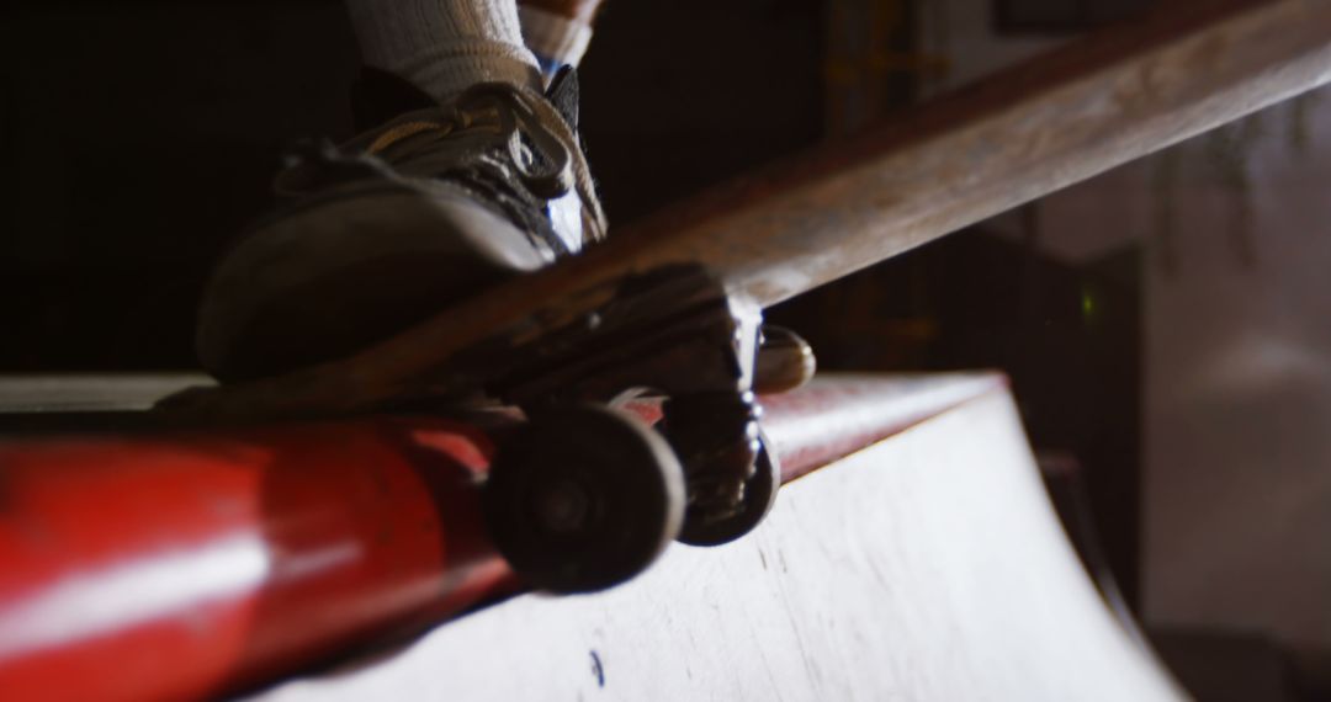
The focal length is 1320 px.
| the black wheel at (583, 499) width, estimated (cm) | 5.2 |
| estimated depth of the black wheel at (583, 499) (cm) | 34.2 |
